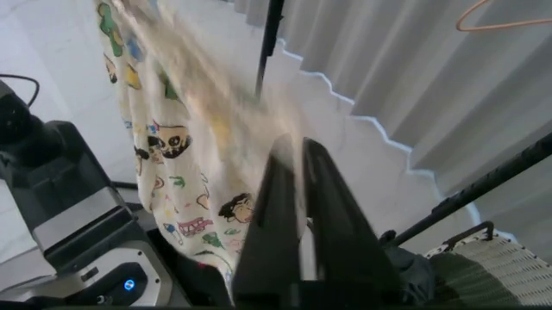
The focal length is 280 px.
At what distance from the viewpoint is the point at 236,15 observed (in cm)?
186.5

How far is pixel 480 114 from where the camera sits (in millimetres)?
1052

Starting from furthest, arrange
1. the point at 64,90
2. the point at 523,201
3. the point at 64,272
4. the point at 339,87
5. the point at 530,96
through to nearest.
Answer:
the point at 339,87, the point at 64,90, the point at 523,201, the point at 530,96, the point at 64,272

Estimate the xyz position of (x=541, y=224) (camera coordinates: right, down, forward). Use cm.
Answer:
(107.1, 28.1, 109.7)

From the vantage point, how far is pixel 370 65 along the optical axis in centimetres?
138.7

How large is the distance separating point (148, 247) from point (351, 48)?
4.266 feet

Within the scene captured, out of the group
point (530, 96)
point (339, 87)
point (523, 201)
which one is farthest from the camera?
point (339, 87)

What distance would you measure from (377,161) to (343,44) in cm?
63.7

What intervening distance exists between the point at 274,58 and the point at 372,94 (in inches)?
24.62

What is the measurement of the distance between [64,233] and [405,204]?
123.8 centimetres

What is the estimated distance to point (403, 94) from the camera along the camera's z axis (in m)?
1.31

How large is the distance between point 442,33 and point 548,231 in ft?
2.91

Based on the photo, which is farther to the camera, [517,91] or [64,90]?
[64,90]

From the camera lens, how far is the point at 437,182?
1333mm

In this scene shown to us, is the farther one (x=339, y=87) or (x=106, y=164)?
(x=339, y=87)

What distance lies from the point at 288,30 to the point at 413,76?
807 millimetres

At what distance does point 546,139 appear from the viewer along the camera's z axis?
0.48 metres

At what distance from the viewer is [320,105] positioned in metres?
1.52

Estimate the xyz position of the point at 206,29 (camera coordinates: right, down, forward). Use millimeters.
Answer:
(-419, -778, 1723)

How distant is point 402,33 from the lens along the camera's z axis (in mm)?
1160

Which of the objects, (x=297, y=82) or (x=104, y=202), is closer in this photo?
(x=104, y=202)

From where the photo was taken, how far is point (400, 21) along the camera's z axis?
3.781 ft

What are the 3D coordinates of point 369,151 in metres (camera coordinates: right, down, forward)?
(0.479, -0.013, 1.393)
